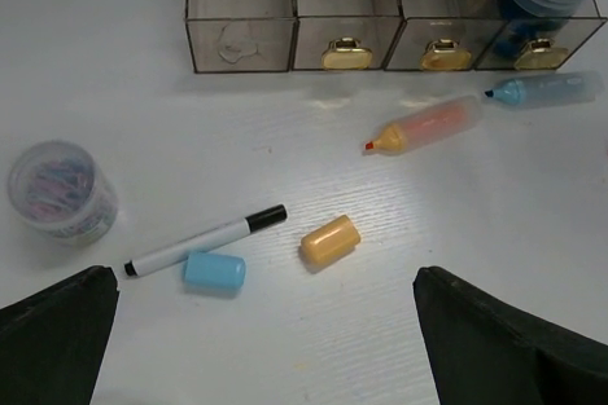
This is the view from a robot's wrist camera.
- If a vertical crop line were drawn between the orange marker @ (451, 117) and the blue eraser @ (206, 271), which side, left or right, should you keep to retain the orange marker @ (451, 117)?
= right
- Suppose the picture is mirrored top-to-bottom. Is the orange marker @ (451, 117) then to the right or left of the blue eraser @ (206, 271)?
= right
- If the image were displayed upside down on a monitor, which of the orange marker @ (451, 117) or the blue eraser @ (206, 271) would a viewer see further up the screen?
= the blue eraser
